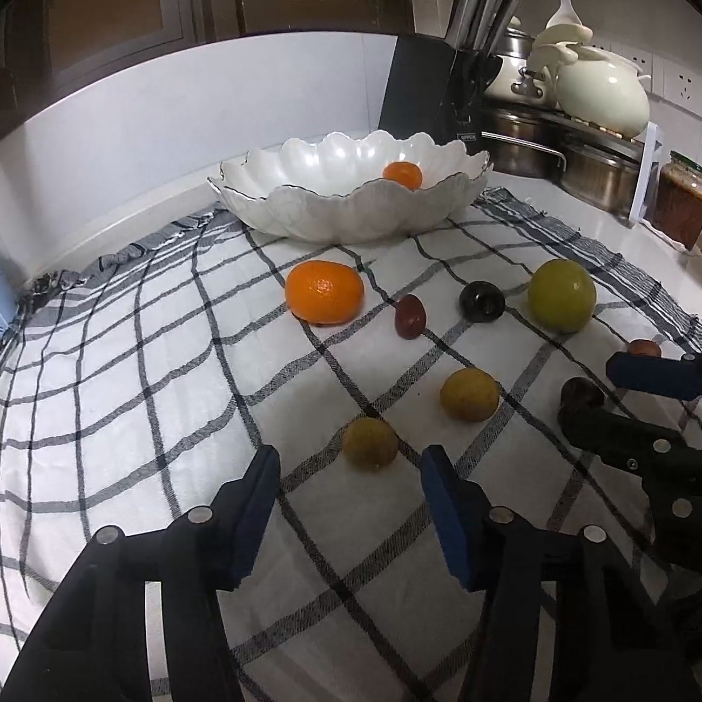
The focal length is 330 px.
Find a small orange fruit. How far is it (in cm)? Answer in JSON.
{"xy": [322, 291], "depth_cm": 18.2}
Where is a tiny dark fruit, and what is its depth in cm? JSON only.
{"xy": [409, 308], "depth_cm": 19.2}
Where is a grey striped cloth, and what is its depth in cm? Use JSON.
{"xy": [151, 369], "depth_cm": 19.5}
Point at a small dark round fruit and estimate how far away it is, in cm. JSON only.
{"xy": [481, 301], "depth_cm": 18.6}
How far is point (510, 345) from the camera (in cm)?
18.3
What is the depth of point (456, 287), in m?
0.224
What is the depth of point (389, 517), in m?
0.125
